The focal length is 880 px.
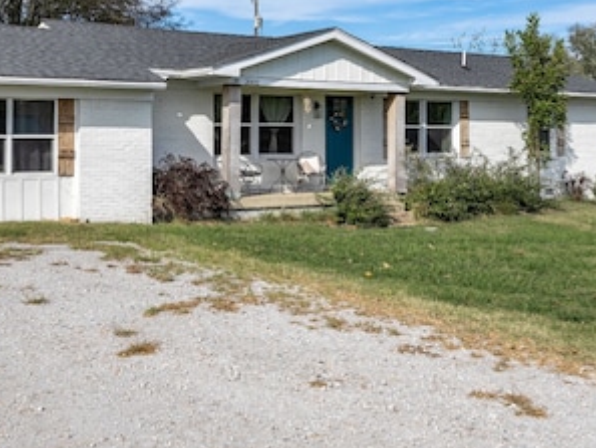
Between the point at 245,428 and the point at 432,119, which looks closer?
the point at 245,428

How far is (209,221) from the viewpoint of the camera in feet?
51.5

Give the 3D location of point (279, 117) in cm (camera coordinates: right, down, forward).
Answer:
(-39, -225, 1855)

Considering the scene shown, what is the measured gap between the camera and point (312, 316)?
8052 mm

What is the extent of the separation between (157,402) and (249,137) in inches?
511

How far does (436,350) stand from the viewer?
689 cm

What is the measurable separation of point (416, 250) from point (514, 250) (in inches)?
56.4

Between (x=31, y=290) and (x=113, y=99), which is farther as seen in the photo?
(x=113, y=99)

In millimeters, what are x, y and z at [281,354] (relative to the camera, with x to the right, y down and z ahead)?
(-124, 970, 6713)

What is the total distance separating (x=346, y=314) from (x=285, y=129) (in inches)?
430

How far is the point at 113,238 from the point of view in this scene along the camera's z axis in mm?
12917

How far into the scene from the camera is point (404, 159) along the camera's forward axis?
18.7 m

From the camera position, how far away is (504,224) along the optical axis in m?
16.6

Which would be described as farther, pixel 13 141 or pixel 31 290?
pixel 13 141

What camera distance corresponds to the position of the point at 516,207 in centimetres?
1860

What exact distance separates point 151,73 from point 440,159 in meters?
7.63

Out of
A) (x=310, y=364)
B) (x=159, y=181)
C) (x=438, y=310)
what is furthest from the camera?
(x=159, y=181)

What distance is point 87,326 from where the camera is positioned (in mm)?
7497

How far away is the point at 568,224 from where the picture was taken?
55.6 feet

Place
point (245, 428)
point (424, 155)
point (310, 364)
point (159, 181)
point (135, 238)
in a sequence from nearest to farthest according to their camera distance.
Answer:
point (245, 428), point (310, 364), point (135, 238), point (159, 181), point (424, 155)

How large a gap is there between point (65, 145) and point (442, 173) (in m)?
8.53

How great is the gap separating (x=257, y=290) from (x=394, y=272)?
2200 millimetres

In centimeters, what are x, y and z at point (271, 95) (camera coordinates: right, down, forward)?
(-55, -267, 1823)
